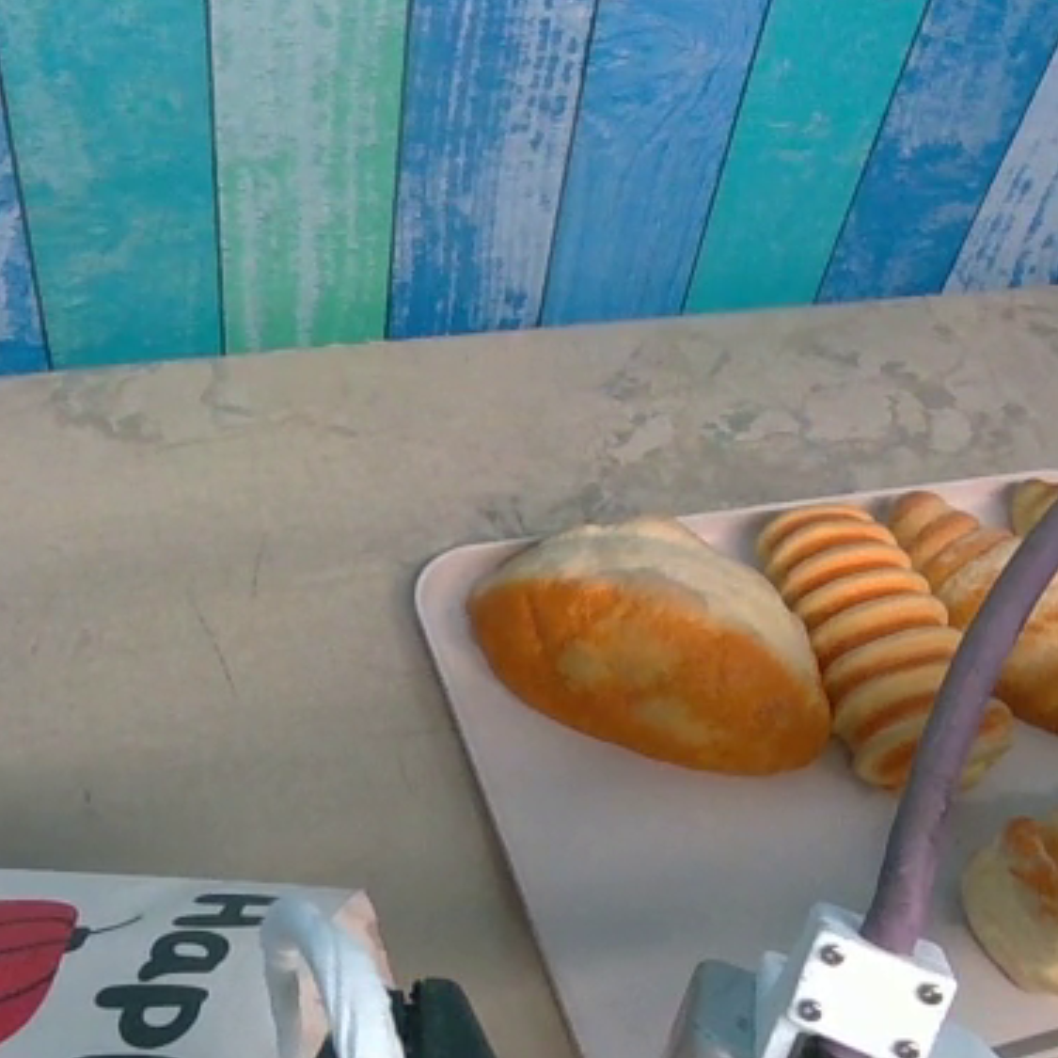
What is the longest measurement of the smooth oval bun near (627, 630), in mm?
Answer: ~140 millimeters
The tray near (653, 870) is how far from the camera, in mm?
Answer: ~409 millimeters
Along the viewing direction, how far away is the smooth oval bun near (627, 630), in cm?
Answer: ~41.7 centimeters
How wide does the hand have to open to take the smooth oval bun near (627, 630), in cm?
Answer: ~9.2 centimeters
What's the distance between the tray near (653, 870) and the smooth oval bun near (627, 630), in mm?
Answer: ~90 millimeters
